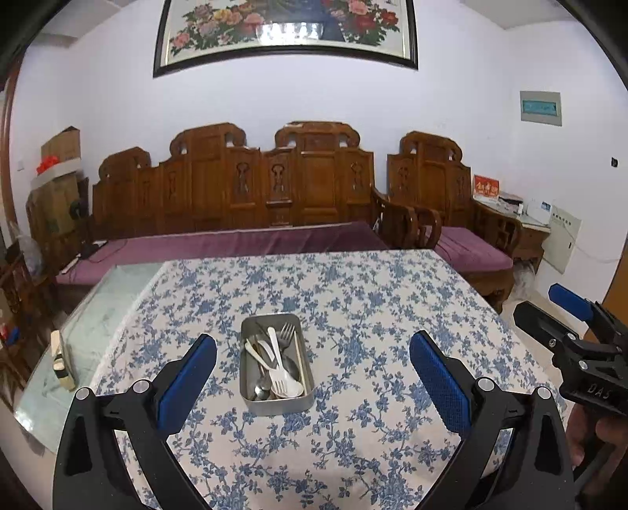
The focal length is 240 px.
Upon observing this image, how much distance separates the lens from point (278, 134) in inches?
51.20

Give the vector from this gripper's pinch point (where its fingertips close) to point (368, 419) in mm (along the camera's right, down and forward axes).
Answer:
(92, 223, 211)

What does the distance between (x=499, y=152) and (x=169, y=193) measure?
2538 millimetres

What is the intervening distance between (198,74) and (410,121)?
1454 millimetres

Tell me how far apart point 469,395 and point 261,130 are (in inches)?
61.77

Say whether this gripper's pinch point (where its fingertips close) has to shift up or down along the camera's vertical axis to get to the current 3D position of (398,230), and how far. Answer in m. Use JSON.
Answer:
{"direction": "up", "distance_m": 0.210}

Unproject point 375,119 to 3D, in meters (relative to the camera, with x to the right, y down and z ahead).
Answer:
(0.401, -0.957, 1.314)

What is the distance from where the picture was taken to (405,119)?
131.9 centimetres

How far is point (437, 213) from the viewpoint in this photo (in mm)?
966

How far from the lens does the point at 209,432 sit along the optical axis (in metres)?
0.305

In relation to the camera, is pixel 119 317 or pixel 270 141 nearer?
pixel 119 317

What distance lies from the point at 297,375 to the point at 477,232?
5.401ft

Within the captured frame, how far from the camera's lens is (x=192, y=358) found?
9.0 cm

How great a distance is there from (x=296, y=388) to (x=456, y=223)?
65.32 inches

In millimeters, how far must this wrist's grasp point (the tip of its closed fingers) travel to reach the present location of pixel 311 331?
419

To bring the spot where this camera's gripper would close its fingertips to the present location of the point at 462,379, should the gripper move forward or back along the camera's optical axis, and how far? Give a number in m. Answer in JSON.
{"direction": "back", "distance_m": 0.060}

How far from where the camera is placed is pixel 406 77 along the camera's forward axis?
3.854 feet

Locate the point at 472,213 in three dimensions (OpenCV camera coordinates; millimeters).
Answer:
(1175, -398, 1474)

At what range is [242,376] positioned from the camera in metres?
0.383

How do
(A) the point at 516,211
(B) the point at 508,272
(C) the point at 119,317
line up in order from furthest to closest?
(A) the point at 516,211 > (B) the point at 508,272 > (C) the point at 119,317

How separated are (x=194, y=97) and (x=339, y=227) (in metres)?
1.293

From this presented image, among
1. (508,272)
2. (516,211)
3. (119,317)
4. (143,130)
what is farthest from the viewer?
(516,211)

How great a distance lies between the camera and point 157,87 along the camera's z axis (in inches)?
40.83

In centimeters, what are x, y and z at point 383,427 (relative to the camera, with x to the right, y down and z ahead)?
(11.6, 26.7, 32.6)

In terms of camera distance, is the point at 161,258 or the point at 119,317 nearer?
the point at 119,317

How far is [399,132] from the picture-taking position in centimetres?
135.9

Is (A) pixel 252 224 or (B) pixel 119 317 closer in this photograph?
(B) pixel 119 317
